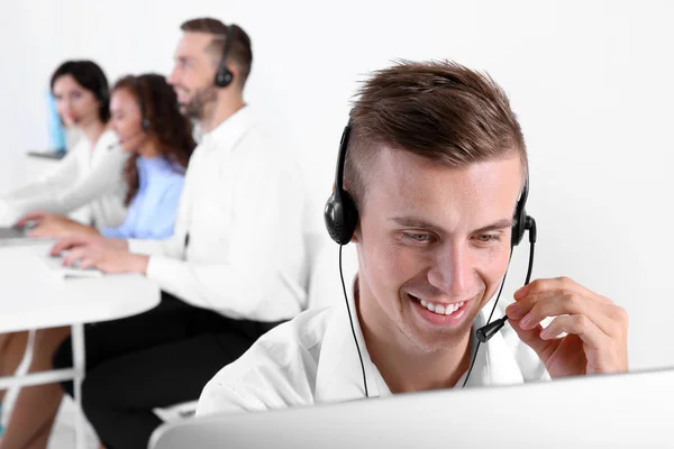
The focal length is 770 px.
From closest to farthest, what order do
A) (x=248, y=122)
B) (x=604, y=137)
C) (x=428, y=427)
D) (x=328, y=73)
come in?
1. (x=428, y=427)
2. (x=604, y=137)
3. (x=328, y=73)
4. (x=248, y=122)

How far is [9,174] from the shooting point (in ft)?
8.38

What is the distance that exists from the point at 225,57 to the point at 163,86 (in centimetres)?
41

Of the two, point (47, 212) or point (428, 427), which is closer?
point (428, 427)

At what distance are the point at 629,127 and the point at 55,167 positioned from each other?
6.18 feet

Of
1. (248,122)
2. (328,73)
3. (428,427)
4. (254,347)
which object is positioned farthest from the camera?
(248,122)

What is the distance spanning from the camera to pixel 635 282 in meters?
1.12

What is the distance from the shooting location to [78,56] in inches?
95.3

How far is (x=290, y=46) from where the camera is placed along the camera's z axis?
1.48 m

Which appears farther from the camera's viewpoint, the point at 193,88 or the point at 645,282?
the point at 193,88

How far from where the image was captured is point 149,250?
5.88 ft

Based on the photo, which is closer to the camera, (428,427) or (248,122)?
(428,427)

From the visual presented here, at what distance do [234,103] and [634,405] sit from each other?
56.0 inches

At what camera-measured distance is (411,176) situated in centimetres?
72

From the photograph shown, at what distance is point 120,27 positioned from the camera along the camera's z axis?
7.30ft

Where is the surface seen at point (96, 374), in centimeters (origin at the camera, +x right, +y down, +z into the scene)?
(-49, 30, 156)

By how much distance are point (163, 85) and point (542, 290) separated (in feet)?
4.98

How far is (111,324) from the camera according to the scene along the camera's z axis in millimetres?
1736

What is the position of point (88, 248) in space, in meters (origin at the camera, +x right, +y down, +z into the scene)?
(-0.51, 0.05, 1.58)

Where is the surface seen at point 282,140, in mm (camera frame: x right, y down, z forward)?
(-110, -168, 1541)

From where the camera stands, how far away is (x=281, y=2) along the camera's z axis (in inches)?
58.4

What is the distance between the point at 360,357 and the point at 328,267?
0.70 meters

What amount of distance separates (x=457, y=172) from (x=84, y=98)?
1.89 metres
